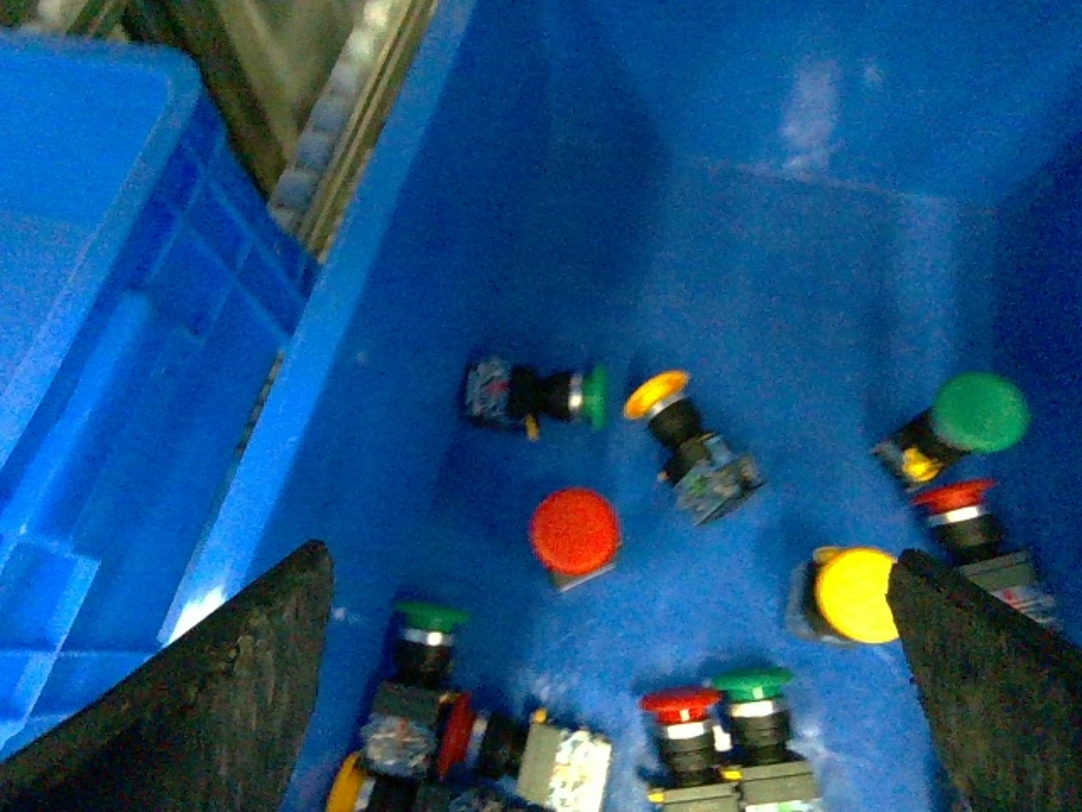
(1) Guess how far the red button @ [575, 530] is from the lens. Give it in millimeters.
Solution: 294 millimeters
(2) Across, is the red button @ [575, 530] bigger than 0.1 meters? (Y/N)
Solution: N
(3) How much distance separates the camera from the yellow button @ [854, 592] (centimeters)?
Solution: 28.6 centimeters
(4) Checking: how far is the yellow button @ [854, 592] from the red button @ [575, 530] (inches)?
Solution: 4.8 inches
